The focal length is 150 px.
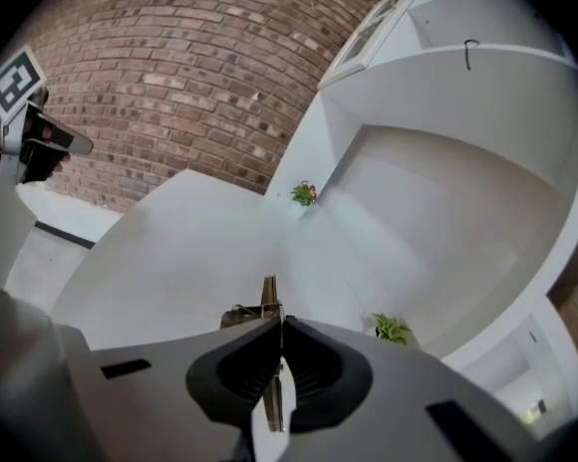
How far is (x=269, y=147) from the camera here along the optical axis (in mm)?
674

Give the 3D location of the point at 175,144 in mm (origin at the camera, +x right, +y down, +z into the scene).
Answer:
(-511, -406, 547)

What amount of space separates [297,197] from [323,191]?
312 mm

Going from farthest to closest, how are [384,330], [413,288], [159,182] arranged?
[159,182] → [413,288] → [384,330]

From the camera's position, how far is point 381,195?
503 mm

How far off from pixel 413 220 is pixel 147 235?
644mm

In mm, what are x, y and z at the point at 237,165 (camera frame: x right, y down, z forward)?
(-246, -319, 683)

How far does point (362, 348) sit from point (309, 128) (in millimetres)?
674

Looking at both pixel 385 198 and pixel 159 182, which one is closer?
pixel 385 198

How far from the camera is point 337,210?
69.7cm

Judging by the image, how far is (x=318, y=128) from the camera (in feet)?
1.797

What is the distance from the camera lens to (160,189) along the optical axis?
33.5 centimetres

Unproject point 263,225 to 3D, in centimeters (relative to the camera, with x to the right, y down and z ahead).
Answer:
(-7.6, -1.7, 45.0)

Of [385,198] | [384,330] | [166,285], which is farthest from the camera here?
[385,198]

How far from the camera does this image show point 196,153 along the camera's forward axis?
60.0 cm

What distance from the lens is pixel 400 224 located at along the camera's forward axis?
0.412 m

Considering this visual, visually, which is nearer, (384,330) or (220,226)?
(384,330)

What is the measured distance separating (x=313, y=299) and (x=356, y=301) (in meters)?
0.146

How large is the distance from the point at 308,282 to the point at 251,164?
0.619 meters

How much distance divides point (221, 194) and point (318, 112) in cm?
48.5

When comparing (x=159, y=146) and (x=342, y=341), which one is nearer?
(x=342, y=341)

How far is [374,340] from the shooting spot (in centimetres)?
6.3

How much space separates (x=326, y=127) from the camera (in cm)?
54.9
